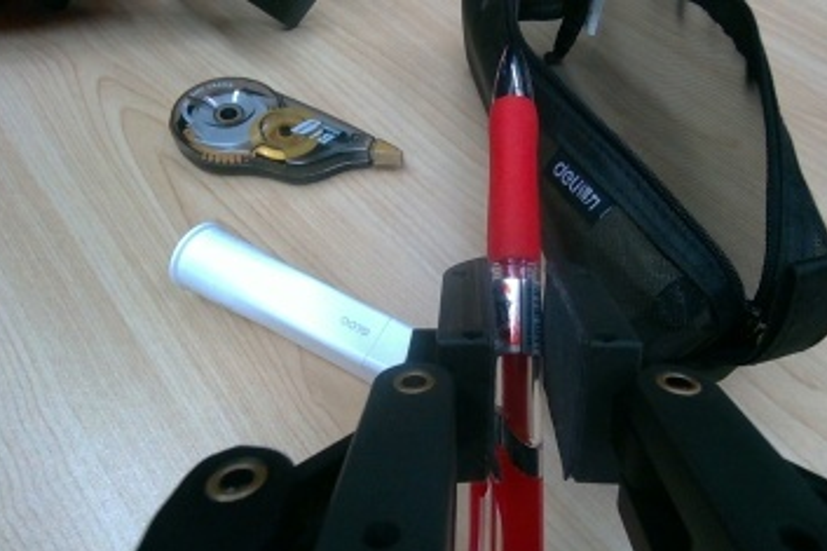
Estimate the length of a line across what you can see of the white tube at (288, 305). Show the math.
Actual size ≈ 2.1 cm
Edge pixels: (276, 329), (304, 274)
Apparent size = √((304 - 276)² + (329 - 274)²) = 62 px
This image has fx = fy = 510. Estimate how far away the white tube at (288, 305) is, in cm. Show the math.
Distance = focal length × actual size / apparent size = 510 × 2.1 / 62 = 17.3 cm
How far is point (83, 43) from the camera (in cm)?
26.3
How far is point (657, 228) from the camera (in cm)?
13.7
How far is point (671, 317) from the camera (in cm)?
13.8
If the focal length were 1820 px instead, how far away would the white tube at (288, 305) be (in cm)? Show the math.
Distance = focal length × actual size / apparent size = 1820 × 2.1 / 62 = 61.6 cm
